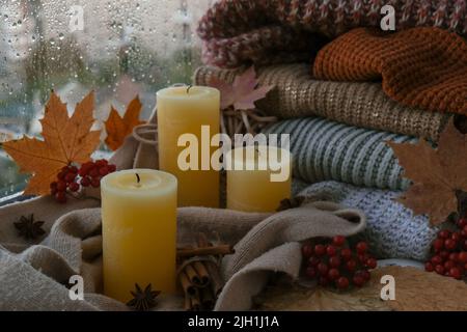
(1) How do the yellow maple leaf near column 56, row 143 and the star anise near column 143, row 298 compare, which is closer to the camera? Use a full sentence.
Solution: Of the yellow maple leaf near column 56, row 143 and the star anise near column 143, row 298, the lower depth value goes to the star anise.
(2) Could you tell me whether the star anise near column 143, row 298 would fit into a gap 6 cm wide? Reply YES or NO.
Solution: YES.
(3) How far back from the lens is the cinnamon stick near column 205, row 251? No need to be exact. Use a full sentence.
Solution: The depth of the cinnamon stick near column 205, row 251 is 102 cm.
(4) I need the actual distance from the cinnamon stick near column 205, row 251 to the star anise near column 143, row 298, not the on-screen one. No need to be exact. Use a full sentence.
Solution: The estimated distance from the star anise near column 143, row 298 to the cinnamon stick near column 205, row 251 is 8 cm.
